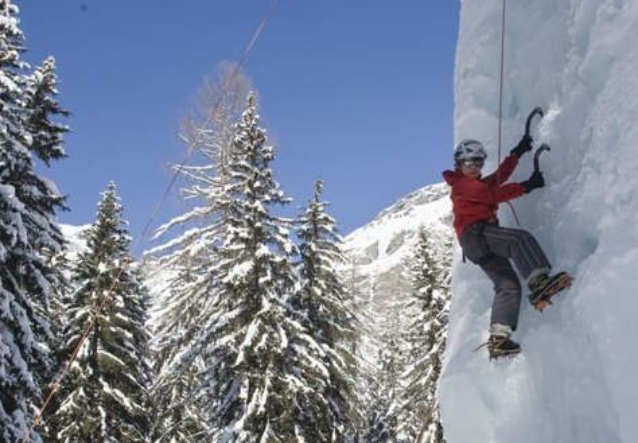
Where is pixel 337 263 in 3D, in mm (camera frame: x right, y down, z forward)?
(561, 1339, 20600)

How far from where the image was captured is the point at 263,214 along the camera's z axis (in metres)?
17.9

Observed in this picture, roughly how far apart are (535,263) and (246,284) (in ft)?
44.1

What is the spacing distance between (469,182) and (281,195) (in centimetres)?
1331

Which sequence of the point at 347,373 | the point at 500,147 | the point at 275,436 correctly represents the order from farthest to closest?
the point at 347,373 → the point at 275,436 → the point at 500,147

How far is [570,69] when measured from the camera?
5.30 meters

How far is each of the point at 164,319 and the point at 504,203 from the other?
1562cm

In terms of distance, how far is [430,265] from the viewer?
23.7m

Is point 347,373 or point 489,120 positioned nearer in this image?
point 489,120

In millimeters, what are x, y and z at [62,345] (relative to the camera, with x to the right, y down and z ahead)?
(-7376, 3596, 18953)

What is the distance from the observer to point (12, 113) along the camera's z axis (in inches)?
547

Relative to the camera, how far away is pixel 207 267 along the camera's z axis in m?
18.5

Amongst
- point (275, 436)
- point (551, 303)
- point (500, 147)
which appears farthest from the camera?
point (275, 436)

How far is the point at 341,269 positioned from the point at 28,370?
10.9 metres

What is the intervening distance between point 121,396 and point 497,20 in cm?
1555

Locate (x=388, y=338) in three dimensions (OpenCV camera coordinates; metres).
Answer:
(3.63, 6.19, 34.53)

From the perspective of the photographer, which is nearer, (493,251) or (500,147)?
(493,251)

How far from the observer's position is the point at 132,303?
21177 millimetres

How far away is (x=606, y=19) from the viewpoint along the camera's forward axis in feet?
15.6

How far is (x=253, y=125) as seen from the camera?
62.2 ft

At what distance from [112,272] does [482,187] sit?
16457mm

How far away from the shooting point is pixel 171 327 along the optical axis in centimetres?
1951
